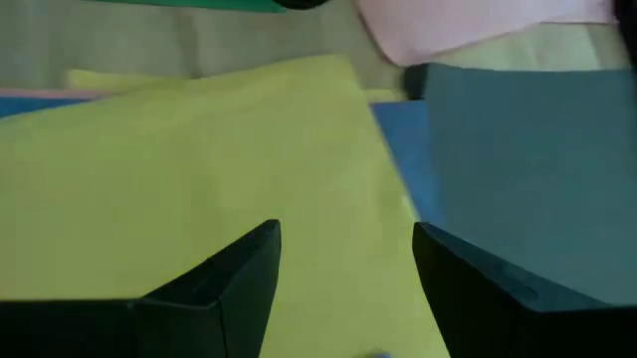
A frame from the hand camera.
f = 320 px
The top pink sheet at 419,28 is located 0.231 meters from the end effector's fingertips.
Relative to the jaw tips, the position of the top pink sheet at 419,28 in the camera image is higher.
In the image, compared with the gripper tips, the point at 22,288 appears lower.
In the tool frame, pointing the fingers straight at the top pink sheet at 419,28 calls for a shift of 0.074 meters to the right and 0.081 meters up.
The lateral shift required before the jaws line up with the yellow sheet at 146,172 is 0.109 meters to the left.
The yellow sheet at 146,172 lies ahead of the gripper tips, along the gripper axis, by 0.077 meters.
